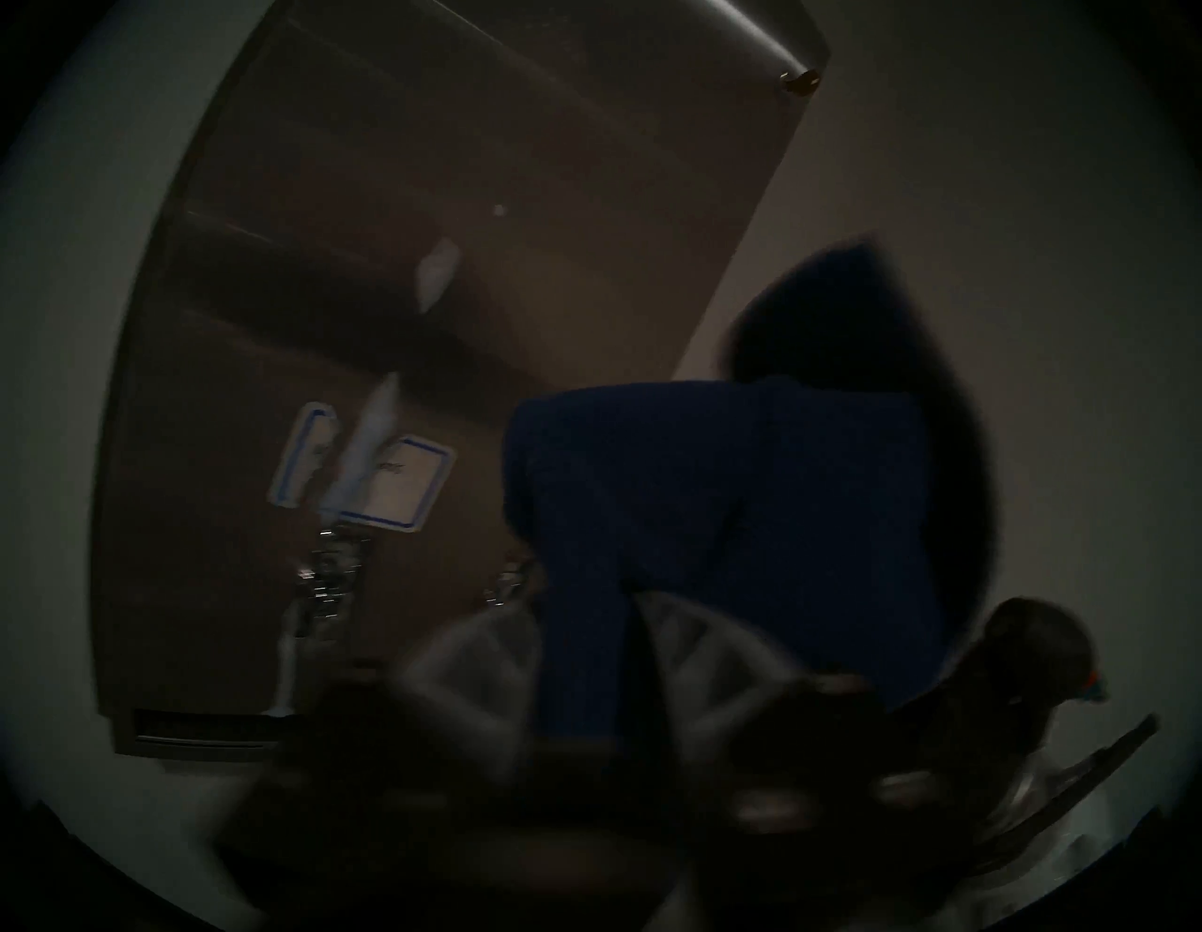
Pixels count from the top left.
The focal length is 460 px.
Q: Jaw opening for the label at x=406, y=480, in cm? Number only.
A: 4.0
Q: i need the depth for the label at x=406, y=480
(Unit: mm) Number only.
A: 258
